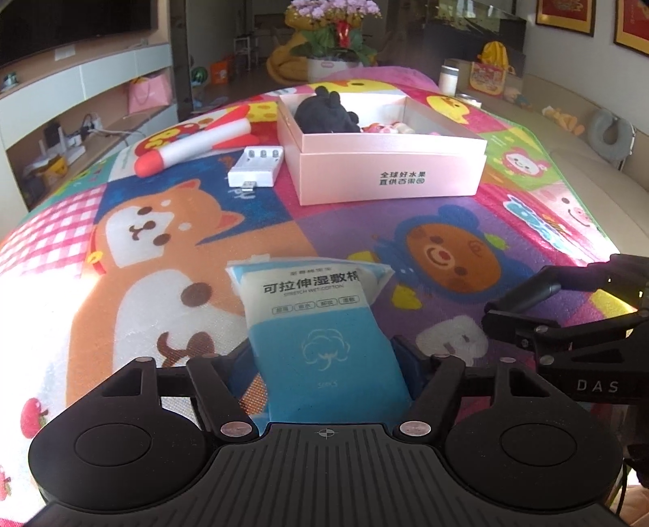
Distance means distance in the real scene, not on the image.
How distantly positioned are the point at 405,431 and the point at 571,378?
8.9cm

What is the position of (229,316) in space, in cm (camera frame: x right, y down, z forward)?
(-6.0, 3.1, 18.2)

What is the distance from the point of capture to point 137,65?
1322 millimetres

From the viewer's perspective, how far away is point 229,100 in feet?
8.411

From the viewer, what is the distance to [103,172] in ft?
1.089

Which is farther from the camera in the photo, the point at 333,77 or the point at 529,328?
the point at 333,77

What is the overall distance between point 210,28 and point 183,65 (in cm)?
194.7

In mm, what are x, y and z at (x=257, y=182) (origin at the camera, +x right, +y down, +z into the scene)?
(-69, -87, 295)

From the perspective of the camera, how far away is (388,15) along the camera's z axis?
3829 mm

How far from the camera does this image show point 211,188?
0.298m

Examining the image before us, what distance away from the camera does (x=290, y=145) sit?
28.7 centimetres

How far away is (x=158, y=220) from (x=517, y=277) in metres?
0.324

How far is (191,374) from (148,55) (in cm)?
226.6

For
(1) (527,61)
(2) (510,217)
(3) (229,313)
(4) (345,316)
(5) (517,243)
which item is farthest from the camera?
(1) (527,61)

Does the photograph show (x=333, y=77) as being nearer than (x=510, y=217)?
No

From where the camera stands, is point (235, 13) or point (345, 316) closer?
point (345, 316)

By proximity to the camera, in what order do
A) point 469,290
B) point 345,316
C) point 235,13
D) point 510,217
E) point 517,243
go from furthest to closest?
point 235,13 → point 510,217 → point 517,243 → point 469,290 → point 345,316

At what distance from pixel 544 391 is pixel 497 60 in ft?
8.413

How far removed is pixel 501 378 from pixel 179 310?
0.183 metres

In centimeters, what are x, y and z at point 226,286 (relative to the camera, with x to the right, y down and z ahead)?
(-6.7, 1.3, 19.9)

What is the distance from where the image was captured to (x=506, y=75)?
4.820 feet

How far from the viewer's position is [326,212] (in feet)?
0.873

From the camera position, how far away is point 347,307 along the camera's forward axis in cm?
12.4
